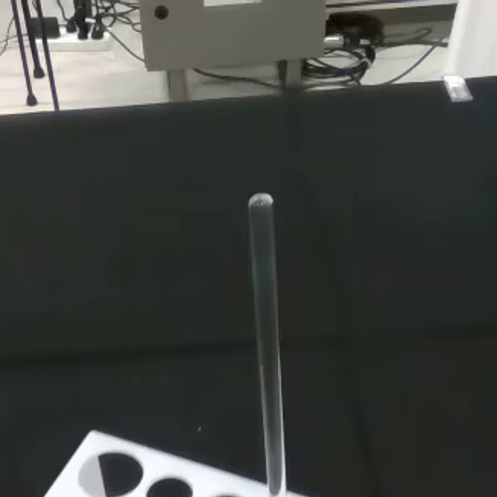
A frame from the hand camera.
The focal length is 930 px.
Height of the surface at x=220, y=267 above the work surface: 0.0 centimetres
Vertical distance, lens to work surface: 42.2 centimetres
